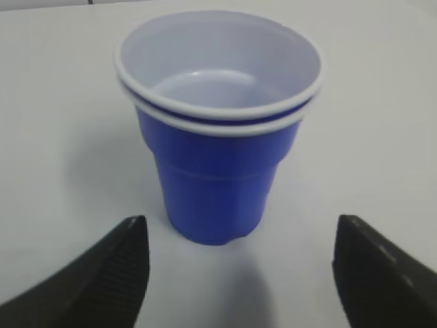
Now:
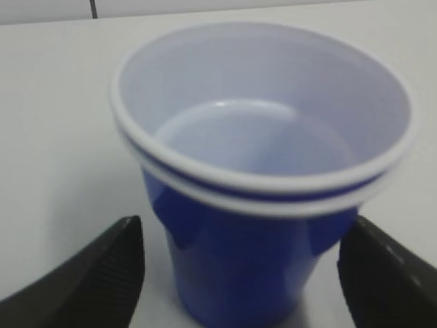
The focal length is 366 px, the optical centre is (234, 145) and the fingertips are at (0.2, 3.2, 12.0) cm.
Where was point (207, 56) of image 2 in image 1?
[188, 35]
